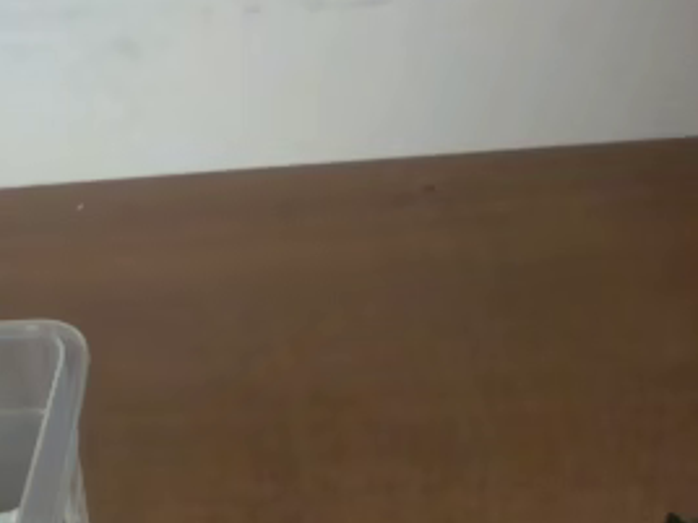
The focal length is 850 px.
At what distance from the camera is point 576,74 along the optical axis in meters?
0.62

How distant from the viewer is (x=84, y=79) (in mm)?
575

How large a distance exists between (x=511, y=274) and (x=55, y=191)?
326 millimetres

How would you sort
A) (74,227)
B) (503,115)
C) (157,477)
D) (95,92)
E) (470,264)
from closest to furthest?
(157,477) → (470,264) → (74,227) → (95,92) → (503,115)

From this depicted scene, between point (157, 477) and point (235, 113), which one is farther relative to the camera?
point (235, 113)

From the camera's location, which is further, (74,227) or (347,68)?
(347,68)

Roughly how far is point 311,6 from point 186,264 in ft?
0.66

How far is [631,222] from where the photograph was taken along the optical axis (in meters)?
0.54

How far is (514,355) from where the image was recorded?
0.42 metres

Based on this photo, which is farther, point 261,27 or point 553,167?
point 553,167

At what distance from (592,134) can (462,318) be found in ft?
0.84

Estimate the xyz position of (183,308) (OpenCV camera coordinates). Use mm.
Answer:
(-91, 26, 458)

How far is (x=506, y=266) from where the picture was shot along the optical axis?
498 mm

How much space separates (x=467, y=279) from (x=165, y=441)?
199 mm

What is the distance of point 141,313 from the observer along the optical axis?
0.45 meters

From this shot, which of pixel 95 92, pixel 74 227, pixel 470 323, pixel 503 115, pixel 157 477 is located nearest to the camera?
pixel 157 477

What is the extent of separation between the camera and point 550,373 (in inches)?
16.21

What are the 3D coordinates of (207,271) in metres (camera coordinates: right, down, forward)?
(-0.084, 0.006, 0.493)

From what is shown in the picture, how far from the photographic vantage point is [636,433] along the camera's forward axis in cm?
37.7

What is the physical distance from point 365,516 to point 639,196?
0.33 meters

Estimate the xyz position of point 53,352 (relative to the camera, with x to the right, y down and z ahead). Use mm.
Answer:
(-93, 29, 256)

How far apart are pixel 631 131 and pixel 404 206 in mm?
191

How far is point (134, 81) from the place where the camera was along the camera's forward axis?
582mm
